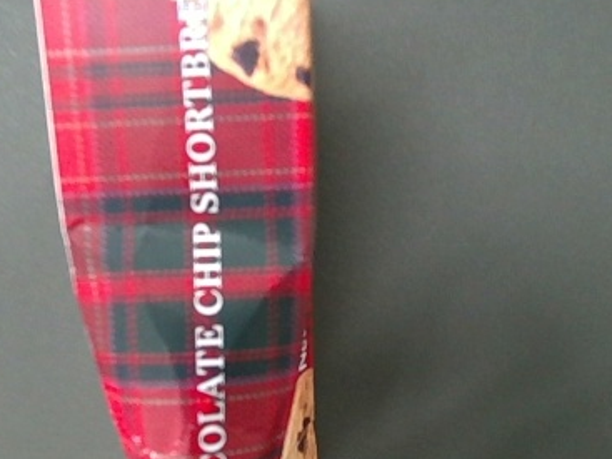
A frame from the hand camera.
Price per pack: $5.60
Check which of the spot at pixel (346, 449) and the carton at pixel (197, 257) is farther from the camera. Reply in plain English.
Checking the spot at pixel (346, 449) against the carton at pixel (197, 257), the farther from the camera turns out to be the spot at pixel (346, 449).
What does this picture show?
It shows a close view of a red plaid package of chocolate chip shortbread on a plain grey background.
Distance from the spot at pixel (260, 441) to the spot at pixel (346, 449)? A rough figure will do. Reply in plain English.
The spot at pixel (346, 449) and the spot at pixel (260, 441) sit about 12 centimetres from each other.
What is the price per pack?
$5.60
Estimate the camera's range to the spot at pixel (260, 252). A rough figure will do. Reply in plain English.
The spot at pixel (260, 252) is at a depth of 8 centimetres.
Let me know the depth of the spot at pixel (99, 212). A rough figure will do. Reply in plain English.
From the lens, the spot at pixel (99, 212) is about 8 centimetres away.
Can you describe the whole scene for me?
A red and dark green plaid package with white lettering that includes the words "CHIP SHORTBR" stands out against a plain dark grey surface. Pictures of cookies with dark chips are printed along its edge, and the package runs out of view at the top and bottom. The rest of the view is empty grey background.
